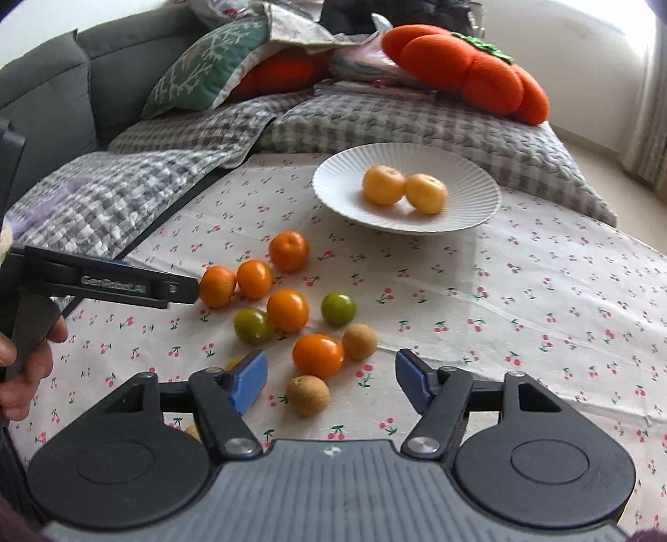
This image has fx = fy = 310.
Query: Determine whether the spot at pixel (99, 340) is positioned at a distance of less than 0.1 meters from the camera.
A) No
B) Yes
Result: A)
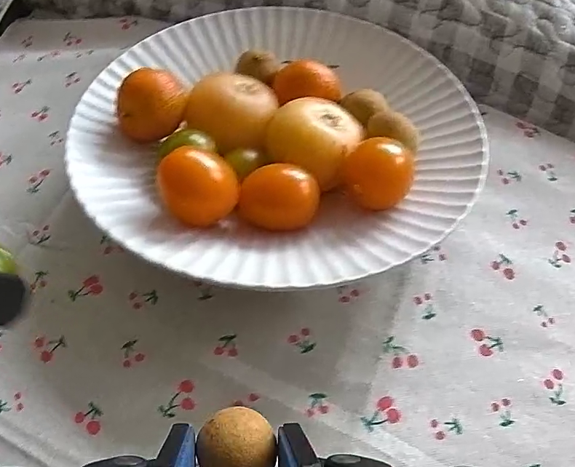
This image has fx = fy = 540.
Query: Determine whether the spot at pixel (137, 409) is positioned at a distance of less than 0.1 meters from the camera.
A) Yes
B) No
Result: B)
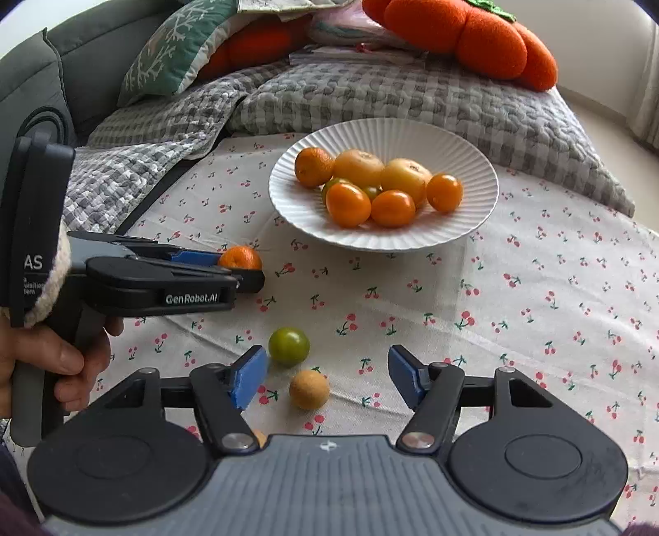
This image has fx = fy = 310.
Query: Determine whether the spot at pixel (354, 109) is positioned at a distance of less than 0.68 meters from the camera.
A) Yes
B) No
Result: A)
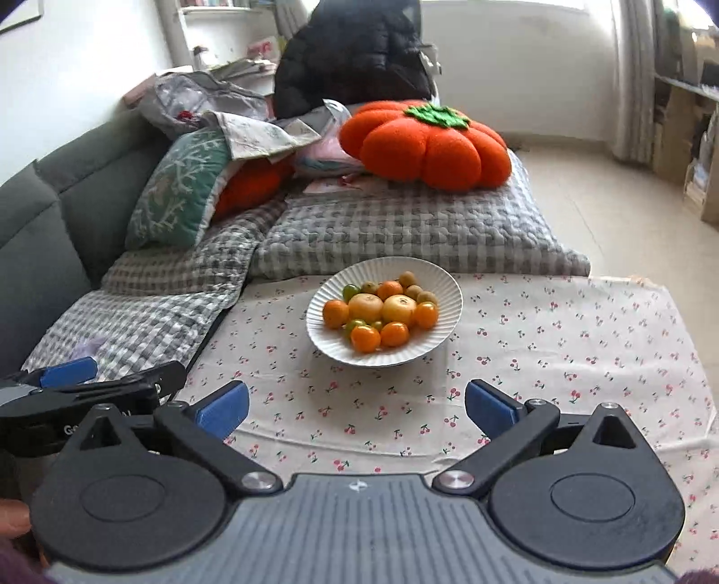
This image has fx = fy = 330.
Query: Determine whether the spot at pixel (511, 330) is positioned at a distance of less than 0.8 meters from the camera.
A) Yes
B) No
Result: A)
